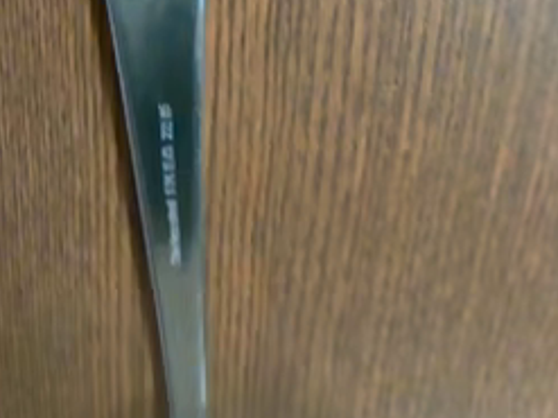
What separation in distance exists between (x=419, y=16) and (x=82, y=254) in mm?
82

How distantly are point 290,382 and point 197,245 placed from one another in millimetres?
40

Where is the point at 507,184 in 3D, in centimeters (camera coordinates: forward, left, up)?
(14.9, -4.7, 0.5)

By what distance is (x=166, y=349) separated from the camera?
15.3cm

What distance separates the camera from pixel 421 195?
150 mm

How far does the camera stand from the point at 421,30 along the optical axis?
0.458 feet

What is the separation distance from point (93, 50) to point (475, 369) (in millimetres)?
105

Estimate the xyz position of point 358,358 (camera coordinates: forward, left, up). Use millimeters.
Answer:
(162, -18, -33)

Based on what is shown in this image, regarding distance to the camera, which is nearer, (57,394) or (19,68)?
(19,68)

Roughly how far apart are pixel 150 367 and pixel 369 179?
0.063 m

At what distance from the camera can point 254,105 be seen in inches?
5.68

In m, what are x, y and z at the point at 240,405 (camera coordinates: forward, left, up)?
(0.165, 0.008, -0.045)

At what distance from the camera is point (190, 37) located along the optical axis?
0.451 feet

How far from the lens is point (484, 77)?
0.466 feet

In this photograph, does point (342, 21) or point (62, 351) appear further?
point (62, 351)

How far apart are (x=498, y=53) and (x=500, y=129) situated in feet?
0.050

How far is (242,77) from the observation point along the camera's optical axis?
143 millimetres

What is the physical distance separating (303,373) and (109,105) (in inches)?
2.76

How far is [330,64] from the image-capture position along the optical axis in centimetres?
14.2

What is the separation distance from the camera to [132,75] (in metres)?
0.138
